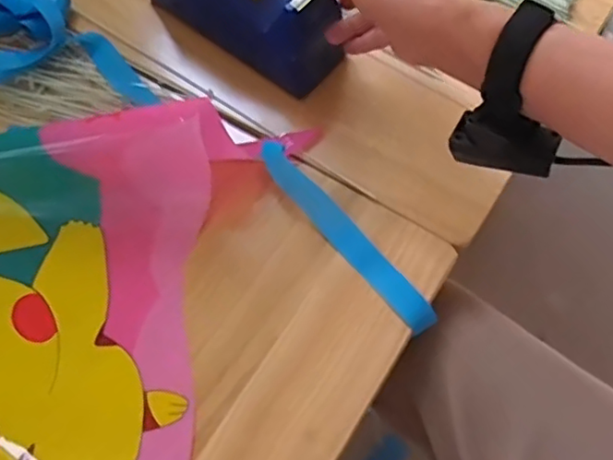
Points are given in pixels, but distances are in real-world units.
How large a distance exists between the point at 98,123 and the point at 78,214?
0.317 feet

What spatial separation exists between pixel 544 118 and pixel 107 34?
437 mm

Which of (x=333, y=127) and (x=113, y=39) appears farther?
(x=113, y=39)

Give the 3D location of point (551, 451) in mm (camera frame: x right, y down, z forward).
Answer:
(180, 162, 435)

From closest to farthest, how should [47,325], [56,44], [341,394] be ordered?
1. [341,394]
2. [47,325]
3. [56,44]

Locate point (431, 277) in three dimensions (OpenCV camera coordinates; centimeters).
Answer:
(10.1, 3.8, 48.7)

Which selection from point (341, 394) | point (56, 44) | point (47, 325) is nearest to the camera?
point (341, 394)

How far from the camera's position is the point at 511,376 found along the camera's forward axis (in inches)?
18.84

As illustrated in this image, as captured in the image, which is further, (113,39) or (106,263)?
(113,39)

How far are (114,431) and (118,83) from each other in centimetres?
30.9

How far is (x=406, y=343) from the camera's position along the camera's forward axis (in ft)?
1.531

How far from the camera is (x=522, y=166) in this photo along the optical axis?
39.6 centimetres

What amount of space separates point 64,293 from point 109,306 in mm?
41

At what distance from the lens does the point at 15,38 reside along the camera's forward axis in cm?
61.0

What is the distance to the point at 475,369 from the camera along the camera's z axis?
0.481 meters

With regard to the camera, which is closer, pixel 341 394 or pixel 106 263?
pixel 341 394

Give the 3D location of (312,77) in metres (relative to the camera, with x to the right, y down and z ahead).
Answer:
(0.006, -0.137, 0.553)

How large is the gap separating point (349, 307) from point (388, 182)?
114 mm

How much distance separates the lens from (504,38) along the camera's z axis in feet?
1.185

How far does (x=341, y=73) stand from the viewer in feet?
1.841

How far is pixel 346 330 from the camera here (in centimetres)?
48.0

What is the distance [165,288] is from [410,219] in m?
0.208

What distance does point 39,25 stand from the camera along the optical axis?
0.581 meters
